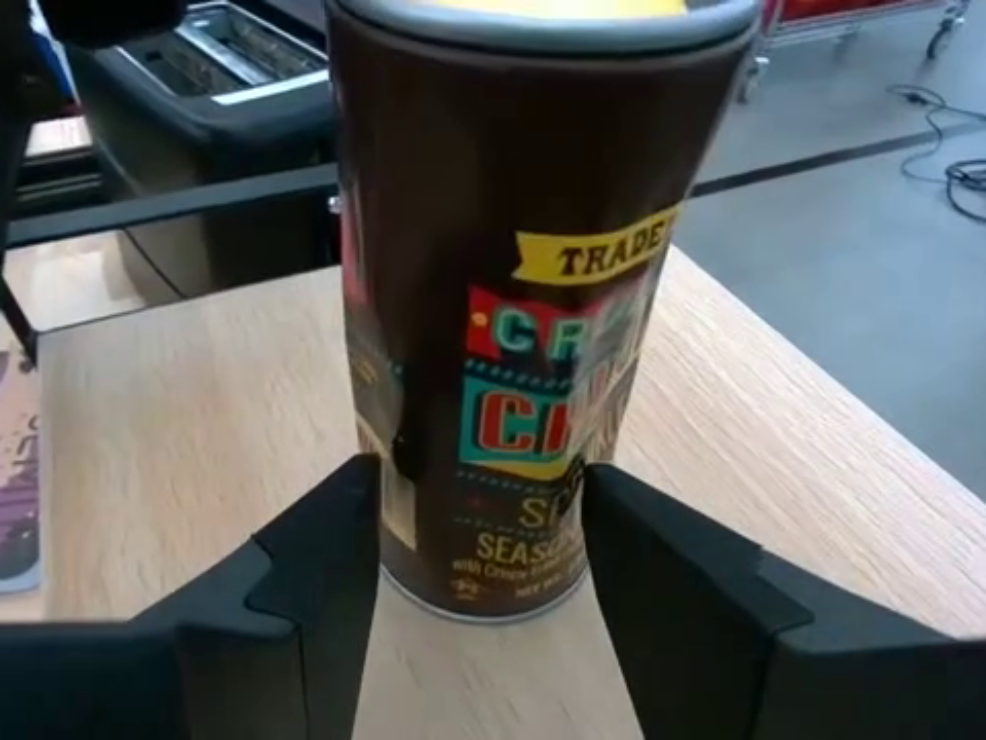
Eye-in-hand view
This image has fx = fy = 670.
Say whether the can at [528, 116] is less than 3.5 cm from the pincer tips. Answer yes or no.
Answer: No
